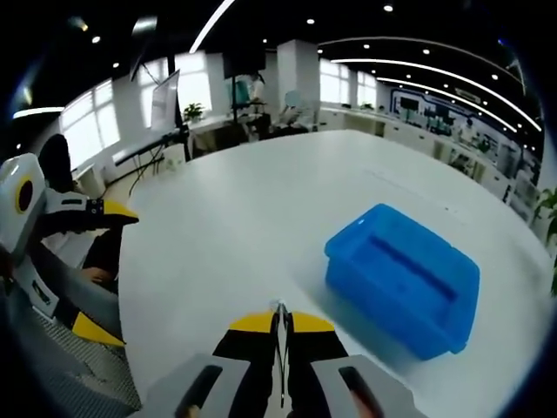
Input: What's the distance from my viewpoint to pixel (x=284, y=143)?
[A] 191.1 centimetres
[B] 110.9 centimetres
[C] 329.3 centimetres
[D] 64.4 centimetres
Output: D
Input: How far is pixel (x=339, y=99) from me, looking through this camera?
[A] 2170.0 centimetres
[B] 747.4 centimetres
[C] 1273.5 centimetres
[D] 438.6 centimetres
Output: D
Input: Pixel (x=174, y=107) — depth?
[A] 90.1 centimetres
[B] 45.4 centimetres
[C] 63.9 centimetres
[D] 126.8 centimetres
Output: B
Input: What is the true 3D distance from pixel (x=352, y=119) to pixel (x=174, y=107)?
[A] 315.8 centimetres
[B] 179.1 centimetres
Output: A
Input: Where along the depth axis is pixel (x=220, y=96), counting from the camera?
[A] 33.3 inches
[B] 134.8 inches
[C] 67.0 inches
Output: B
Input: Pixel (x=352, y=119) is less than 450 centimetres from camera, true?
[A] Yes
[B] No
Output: A
